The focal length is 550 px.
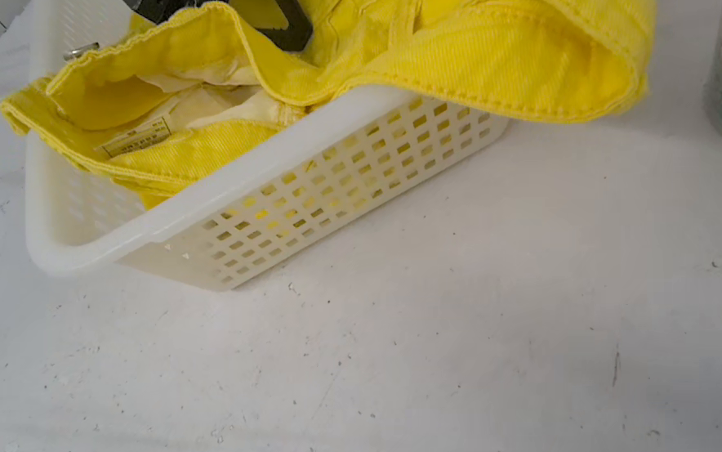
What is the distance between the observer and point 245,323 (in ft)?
1.001

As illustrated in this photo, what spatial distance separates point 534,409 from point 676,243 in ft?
0.307

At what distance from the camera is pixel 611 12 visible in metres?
0.189

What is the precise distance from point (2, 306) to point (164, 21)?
0.252 meters

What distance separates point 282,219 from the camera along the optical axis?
0.893 ft

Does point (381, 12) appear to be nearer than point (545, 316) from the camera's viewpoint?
No

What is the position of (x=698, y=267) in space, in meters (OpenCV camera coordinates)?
(0.143, 0.018, 0.239)

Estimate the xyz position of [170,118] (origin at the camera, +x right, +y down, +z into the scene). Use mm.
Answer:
(-104, -53, 295)

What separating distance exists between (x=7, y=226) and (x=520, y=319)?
0.409m

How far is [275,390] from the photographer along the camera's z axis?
27.6cm

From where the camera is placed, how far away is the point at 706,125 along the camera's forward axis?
0.891 ft

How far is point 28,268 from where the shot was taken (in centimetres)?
40.0

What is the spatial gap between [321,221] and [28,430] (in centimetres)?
22.0

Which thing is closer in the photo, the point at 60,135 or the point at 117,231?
the point at 117,231

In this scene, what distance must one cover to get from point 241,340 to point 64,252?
10.5 centimetres

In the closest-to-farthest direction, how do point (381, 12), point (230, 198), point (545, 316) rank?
point (230, 198) < point (545, 316) < point (381, 12)

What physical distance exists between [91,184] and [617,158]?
0.875 ft

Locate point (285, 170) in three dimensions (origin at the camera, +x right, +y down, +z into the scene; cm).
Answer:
(-3.1, -2.0, 21.8)

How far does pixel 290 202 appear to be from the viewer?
0.859ft

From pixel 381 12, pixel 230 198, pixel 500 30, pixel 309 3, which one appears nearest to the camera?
pixel 500 30

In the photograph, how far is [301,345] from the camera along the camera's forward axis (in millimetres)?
285

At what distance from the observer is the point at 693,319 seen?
9.00 inches
